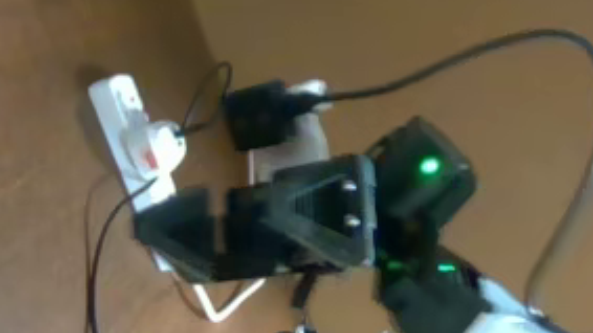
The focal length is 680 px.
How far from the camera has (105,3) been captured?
769 mm

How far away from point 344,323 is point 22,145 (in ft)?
2.428

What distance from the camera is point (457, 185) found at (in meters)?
0.476

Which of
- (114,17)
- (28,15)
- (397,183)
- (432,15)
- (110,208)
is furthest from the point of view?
(432,15)

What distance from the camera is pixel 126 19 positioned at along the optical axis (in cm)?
81.1

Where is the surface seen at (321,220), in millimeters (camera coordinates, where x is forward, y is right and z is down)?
(401, 16, 31)

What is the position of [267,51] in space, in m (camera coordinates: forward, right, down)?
(1.059, -0.043, -0.180)

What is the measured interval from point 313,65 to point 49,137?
52.2 centimetres

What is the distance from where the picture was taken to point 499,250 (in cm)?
106.0

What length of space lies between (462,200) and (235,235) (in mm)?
161

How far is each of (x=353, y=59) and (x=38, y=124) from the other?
0.549 meters

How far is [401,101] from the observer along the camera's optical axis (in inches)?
40.61

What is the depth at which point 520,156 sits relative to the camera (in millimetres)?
1015

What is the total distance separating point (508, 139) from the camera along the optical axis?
101.2 centimetres

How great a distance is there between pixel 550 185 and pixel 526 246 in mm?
105

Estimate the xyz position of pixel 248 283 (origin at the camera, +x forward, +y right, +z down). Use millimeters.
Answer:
(950, -63, 159)

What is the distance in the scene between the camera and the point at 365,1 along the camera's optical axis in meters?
1.002

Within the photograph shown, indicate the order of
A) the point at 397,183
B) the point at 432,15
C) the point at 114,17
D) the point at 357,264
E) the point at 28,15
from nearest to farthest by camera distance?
the point at 357,264 → the point at 397,183 → the point at 28,15 → the point at 114,17 → the point at 432,15

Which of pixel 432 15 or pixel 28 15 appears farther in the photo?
pixel 432 15

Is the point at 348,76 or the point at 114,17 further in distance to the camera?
the point at 348,76

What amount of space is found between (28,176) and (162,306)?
215mm

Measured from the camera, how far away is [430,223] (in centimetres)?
48.5

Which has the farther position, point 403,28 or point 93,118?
point 403,28
